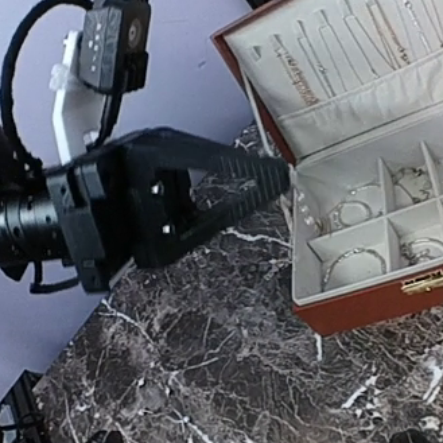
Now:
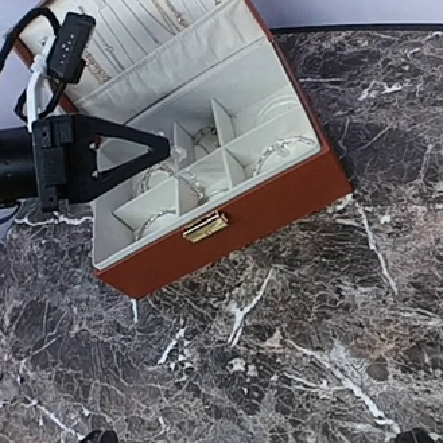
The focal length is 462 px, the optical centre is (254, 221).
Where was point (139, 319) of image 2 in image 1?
[323, 358]
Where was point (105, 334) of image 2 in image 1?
[281, 365]
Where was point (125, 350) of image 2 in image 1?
[304, 387]
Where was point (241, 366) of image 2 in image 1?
[435, 425]
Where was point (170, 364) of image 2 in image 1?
[356, 410]
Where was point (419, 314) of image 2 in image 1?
out of view
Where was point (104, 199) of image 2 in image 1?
[300, 227]
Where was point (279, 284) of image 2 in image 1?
out of view
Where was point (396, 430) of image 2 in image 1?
out of view
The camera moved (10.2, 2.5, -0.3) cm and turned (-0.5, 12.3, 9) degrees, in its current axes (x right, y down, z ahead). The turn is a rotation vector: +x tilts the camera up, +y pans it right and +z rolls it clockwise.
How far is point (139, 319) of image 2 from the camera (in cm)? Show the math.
In image 1: (323, 358)
Lens distortion: too large to triangulate
Depth by eye ≈ 42.0 cm
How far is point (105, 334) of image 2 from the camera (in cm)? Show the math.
In image 1: (281, 365)
Lens distortion: too large to triangulate
Depth by eye ≈ 43.2 cm
